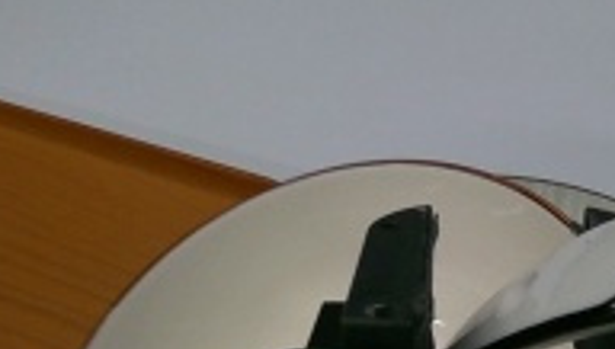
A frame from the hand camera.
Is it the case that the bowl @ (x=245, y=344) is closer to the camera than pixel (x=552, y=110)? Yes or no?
Yes
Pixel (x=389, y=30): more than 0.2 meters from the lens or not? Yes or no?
Yes
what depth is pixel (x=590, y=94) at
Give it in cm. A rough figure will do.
27 centimeters
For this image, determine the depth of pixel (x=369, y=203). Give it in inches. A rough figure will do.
7 inches
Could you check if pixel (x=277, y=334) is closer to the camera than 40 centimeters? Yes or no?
Yes
